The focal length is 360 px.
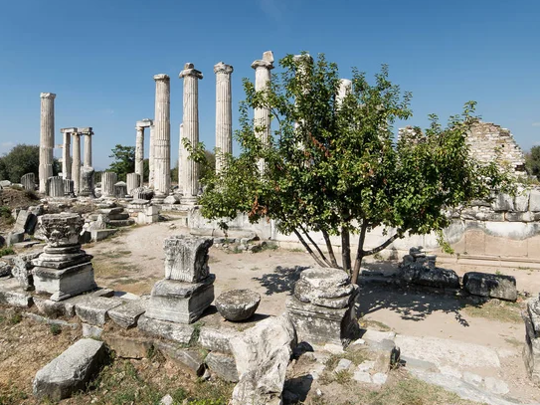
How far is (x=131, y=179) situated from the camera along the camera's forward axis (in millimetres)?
27402

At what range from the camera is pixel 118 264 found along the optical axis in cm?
1055

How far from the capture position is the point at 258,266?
1036 cm

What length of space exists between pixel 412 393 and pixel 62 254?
5.50m

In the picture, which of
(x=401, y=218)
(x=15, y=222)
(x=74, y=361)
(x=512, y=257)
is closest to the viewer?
(x=74, y=361)

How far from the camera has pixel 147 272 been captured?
31.9ft

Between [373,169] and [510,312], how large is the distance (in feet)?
13.4

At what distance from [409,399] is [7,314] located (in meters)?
6.00

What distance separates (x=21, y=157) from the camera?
144 feet

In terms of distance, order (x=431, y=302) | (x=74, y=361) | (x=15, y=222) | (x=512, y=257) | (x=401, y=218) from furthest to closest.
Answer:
(x=15, y=222), (x=512, y=257), (x=431, y=302), (x=401, y=218), (x=74, y=361)

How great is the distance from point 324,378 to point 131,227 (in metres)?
14.3

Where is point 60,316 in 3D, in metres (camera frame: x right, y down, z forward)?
(-3.24, 1.77, 5.58)

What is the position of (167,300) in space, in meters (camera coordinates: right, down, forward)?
(-1.35, 1.28, 4.73)

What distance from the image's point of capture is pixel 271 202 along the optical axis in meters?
6.21

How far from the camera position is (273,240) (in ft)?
42.0

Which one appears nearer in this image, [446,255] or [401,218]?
[401,218]

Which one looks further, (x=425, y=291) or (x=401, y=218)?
(x=425, y=291)

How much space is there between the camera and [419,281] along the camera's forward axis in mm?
7944

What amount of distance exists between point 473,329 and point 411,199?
2.57m

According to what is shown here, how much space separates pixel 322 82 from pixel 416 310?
4.60m

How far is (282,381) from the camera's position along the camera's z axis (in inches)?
127

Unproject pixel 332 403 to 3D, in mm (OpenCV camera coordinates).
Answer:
(581, 1861, 3317)

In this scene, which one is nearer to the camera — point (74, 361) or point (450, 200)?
point (74, 361)
